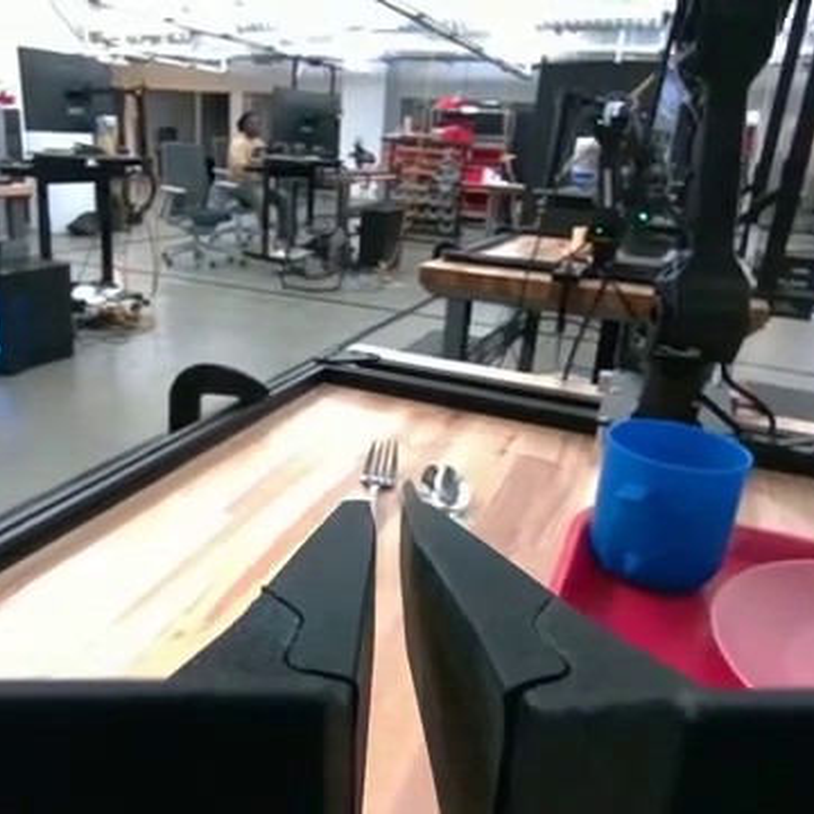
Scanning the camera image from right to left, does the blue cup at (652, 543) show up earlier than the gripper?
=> yes
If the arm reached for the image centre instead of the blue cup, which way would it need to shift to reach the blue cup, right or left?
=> right
